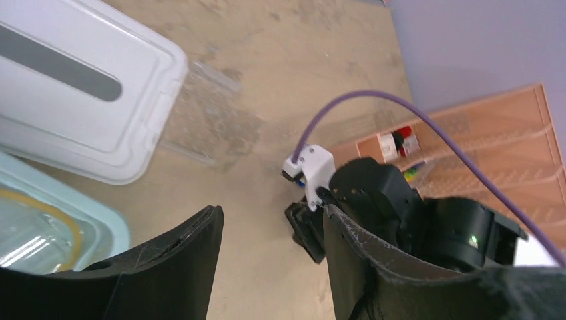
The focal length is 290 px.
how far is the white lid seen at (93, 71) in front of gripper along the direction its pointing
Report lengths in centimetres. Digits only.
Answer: 23.3
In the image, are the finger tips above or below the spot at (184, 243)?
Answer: above
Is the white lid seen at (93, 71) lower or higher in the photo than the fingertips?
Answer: higher
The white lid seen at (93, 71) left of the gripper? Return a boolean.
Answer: true
